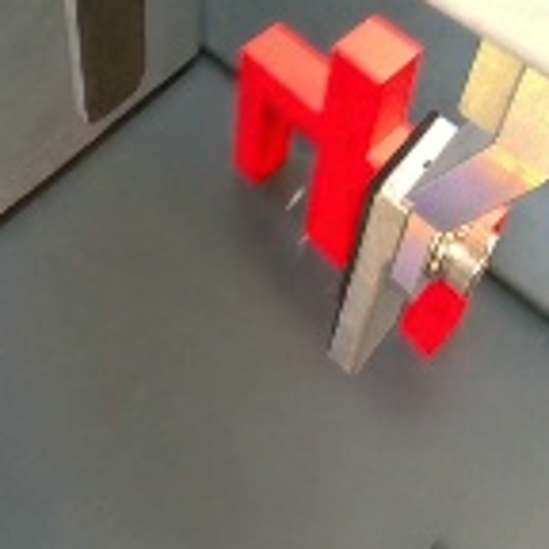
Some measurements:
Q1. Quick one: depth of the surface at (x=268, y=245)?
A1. 0.370 metres

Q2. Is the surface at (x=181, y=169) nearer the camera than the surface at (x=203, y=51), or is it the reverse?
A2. The surface at (x=181, y=169)

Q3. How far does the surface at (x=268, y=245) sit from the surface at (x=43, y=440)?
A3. 0.159 metres

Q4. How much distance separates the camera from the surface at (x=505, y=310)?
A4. 0.364 metres

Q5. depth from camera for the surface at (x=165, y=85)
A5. 0.442 metres

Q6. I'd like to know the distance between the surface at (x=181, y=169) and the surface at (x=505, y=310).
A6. 0.207 metres

